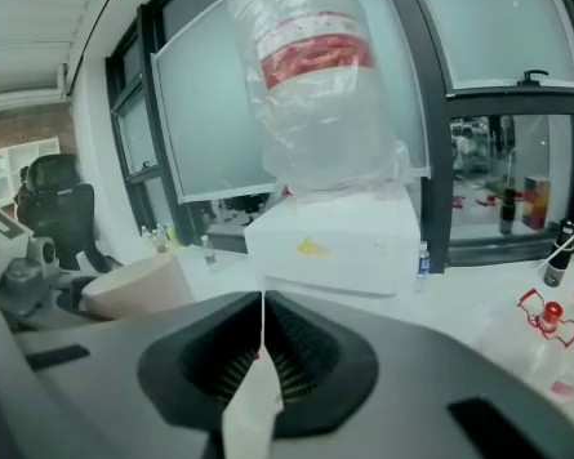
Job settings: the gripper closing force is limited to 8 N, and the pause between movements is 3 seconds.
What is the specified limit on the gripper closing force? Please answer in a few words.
8 N
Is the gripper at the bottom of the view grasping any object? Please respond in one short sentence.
It is not clear from this view whether the gripper is grasping anything.
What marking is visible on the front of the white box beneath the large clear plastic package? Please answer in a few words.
A small yellow-orange mark
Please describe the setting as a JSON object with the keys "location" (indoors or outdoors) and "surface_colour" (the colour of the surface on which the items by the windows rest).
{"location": "indoors", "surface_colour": "white"}
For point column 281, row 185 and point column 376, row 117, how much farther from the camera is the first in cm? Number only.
13.8
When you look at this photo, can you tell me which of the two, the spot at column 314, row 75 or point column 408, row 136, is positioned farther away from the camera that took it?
point column 408, row 136
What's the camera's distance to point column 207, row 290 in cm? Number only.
94.1
